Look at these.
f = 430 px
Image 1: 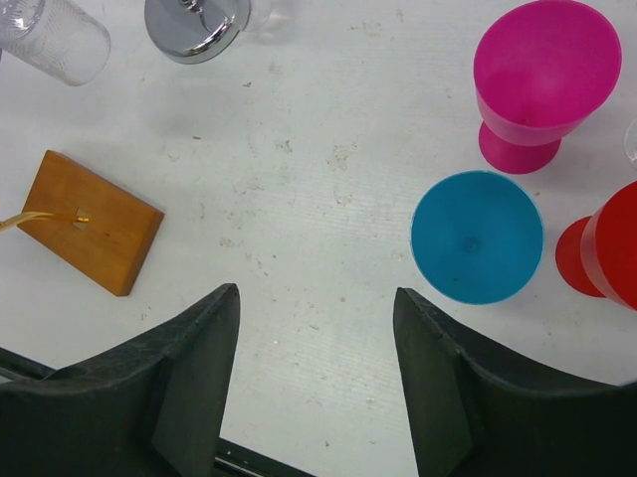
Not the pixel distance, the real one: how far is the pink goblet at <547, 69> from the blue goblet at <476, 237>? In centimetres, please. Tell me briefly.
Around 11.3 centimeters.

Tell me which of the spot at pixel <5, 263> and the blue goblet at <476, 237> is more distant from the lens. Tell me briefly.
Looks like the spot at pixel <5, 263>.

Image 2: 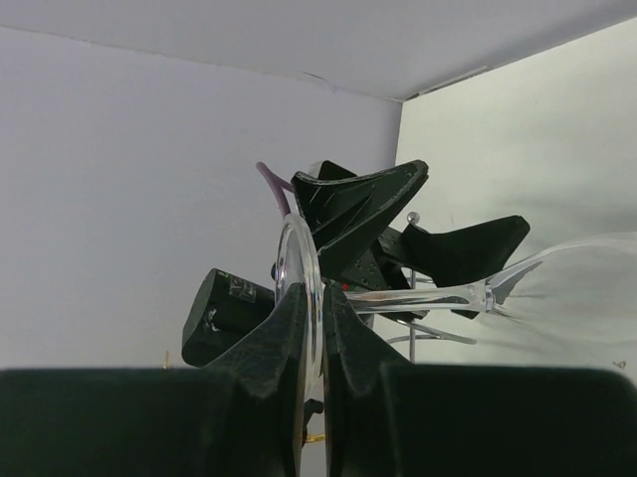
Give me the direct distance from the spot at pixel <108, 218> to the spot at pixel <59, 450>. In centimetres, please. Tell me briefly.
About 68.8 centimeters apart.

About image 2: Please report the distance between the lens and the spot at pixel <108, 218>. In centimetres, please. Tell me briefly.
64.9 centimeters from the camera.

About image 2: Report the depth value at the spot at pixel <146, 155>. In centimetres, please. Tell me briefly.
About 65.3 centimeters from the camera.

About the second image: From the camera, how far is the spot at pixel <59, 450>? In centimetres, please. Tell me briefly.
I'd estimate 3.0 centimeters.

